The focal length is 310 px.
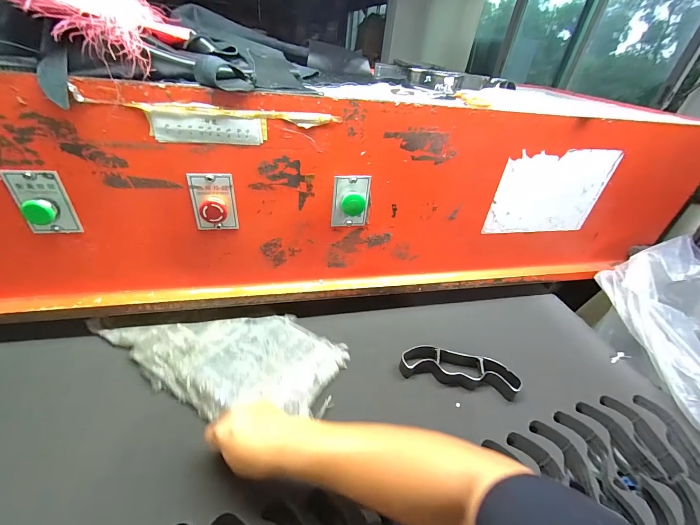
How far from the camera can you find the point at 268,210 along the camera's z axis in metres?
0.500

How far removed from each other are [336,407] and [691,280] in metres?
0.690

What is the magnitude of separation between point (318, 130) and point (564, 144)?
430mm

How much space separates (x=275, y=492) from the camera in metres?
0.382

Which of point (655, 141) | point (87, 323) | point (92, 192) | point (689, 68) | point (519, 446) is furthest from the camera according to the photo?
point (689, 68)

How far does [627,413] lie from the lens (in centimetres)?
52.7

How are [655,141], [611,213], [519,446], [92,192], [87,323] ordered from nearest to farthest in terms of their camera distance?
[92,192] < [519,446] < [87,323] < [655,141] < [611,213]

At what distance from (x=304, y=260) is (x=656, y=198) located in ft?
2.602

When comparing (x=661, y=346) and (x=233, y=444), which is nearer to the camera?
(x=233, y=444)

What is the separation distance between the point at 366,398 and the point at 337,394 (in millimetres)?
47

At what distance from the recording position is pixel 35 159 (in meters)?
0.392

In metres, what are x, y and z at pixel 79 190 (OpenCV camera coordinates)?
(-0.372, -0.099, 0.429)

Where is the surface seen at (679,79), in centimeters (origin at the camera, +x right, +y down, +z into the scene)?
(150.7, -83.6, 142.7)

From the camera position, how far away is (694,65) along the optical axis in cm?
136.9

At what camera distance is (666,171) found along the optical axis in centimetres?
67.5

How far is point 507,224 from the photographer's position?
2.038 ft

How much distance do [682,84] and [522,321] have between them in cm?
166.4

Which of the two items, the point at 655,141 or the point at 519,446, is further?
the point at 655,141

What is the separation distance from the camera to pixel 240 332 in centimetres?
56.7

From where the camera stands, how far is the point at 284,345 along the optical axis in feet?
1.818

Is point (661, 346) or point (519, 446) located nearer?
point (519, 446)

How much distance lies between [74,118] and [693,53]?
2.207 metres

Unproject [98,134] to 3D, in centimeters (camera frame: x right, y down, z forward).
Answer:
(-31.6, -16.0, 39.1)
